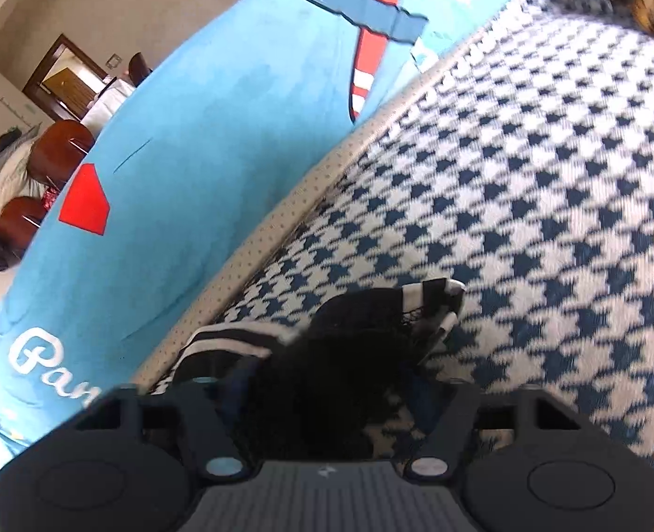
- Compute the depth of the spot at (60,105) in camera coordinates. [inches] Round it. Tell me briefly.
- From where the picture was taken, the spot at (60,105) is about 109 in away.
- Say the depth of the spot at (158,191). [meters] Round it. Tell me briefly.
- Along the camera's viewing axis, the spot at (158,191) is 0.26 m out.
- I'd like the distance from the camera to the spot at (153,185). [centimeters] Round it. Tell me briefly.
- From the lens, the spot at (153,185) is about 26 cm away.
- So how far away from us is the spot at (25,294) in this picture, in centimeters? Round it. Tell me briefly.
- Measured from the camera, the spot at (25,294) is 25 cm away.
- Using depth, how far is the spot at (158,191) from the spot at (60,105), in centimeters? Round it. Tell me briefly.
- distance from the spot at (158,191) to the spot at (60,105) is roughly 418 cm
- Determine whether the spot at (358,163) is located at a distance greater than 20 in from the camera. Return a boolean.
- false
